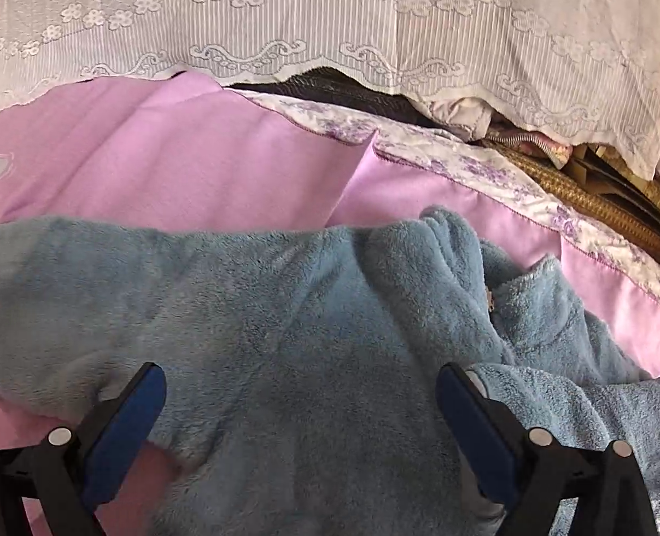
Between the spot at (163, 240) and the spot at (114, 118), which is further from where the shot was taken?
the spot at (114, 118)
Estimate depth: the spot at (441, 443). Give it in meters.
around 0.140 metres
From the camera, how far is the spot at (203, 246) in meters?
around 0.193 metres
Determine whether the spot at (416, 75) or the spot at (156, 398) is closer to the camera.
the spot at (156, 398)
